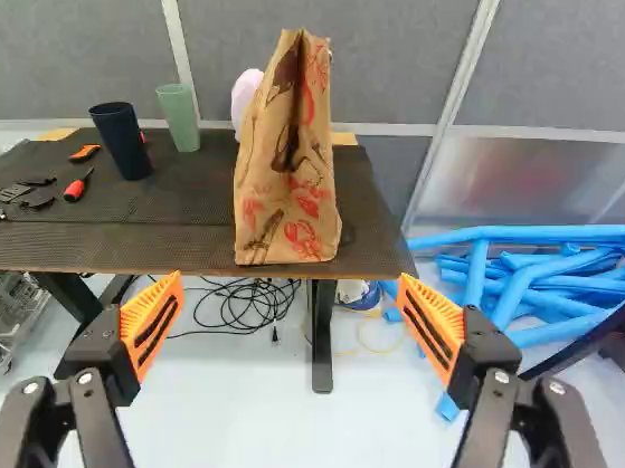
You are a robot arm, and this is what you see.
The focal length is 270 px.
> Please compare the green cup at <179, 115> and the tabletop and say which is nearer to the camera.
The tabletop
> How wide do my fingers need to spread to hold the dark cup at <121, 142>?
Roughly 8.7 centimetres
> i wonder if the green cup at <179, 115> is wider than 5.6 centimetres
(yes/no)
Yes
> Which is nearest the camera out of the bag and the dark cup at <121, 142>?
The bag
